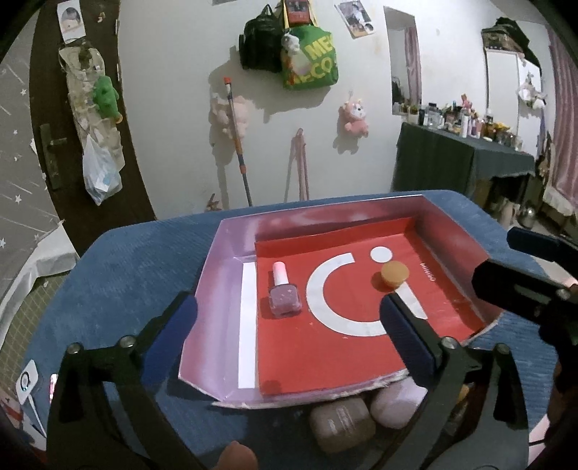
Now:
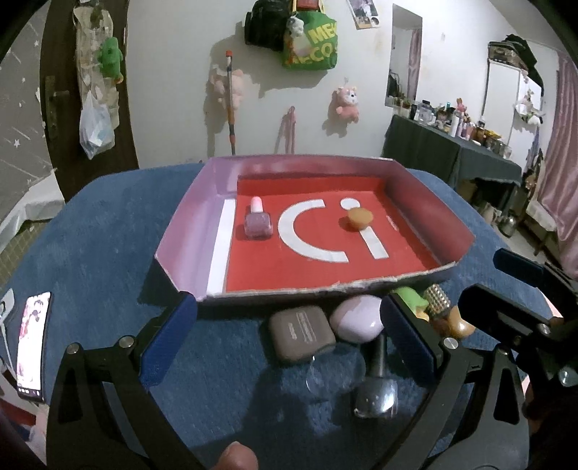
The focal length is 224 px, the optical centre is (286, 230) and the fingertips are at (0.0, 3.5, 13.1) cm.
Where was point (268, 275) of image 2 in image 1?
[302, 365]
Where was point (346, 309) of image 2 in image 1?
[388, 398]
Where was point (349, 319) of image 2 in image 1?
[391, 408]
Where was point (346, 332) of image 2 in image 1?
[387, 422]
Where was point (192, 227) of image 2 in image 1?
[212, 308]
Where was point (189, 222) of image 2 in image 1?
[209, 303]
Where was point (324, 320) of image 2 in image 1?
[364, 410]
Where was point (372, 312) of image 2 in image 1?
[414, 396]
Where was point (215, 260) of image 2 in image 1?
[243, 347]
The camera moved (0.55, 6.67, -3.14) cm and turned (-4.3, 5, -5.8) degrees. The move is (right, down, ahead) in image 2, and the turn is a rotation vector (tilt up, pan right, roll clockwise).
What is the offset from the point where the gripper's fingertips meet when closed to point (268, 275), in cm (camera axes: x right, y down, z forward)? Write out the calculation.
In image 1: (302, 365)
Lens distortion: too large to triangulate
Estimated depth ≈ 23.2 cm
Right of the camera = (x - centre x) × depth / focal length = (268 - 286) × 23.2 / 224 = -1.9 cm
Down from the camera = (y - centre y) × depth / focal length = (275 - 230) × 23.2 / 224 = 4.7 cm
From the fingertips = (right, down, depth) - fingertips = (-1.9, 4.7, 23.2) - (0.0, 3.5, 13.1) = (-1.9, 1.2, 10.1) cm
Between the fingers? no
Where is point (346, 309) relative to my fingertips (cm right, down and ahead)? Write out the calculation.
In image 1: (388, 398)
Lens distortion: too large to triangulate
Estimated depth ≈ 17.6 cm
Right of the camera ≈ 5.1 cm
Down from the camera ≈ 6.6 cm
From the fingertips = (right, down, depth) - fingertips = (5.1, 6.6, 17.6) - (0.0, 3.5, 13.1) = (5.1, 3.1, 4.5) cm
Between the fingers? no
